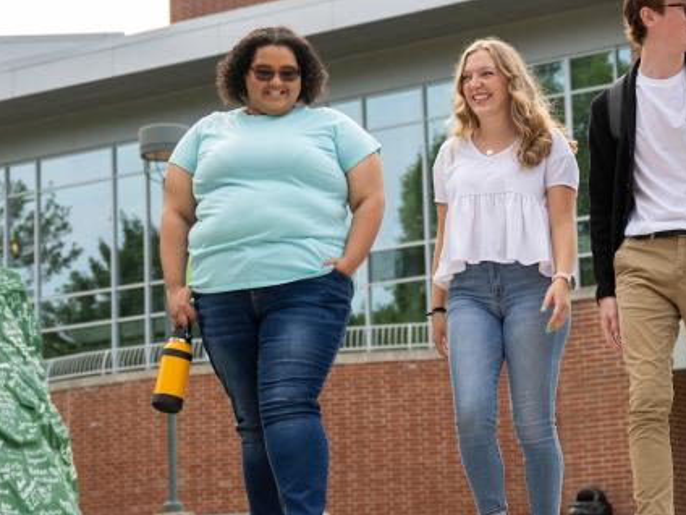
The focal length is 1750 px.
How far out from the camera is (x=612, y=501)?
22812 mm

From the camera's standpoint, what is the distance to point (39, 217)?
100 ft

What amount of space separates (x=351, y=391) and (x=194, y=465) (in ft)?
9.38

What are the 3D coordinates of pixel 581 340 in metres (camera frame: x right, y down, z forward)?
(3.22, 1.13, 23.71)

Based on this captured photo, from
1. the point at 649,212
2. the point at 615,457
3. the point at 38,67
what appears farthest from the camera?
the point at 38,67

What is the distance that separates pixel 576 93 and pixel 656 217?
1966cm

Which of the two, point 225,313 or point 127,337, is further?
point 127,337

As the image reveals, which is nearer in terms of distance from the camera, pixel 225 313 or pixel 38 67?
pixel 225 313

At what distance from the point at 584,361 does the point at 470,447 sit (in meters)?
17.4

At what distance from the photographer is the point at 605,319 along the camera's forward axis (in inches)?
245

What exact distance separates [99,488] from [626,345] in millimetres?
21342

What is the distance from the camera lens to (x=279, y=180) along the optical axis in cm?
635

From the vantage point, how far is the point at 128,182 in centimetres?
2962

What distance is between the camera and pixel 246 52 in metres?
6.55

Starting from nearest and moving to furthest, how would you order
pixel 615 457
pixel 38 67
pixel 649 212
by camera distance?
pixel 649 212 < pixel 615 457 < pixel 38 67

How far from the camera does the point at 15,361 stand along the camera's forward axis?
42.9ft

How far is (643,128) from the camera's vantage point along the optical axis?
626cm

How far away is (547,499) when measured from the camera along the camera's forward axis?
254 inches

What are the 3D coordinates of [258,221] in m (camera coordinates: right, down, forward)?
(-0.31, -0.13, 6.27)

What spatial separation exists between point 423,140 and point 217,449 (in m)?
5.68

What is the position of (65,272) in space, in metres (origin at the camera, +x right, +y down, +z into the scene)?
(-4.82, 0.27, 30.20)

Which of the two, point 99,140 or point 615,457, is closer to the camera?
point 615,457

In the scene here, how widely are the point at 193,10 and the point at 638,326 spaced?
30.6 meters
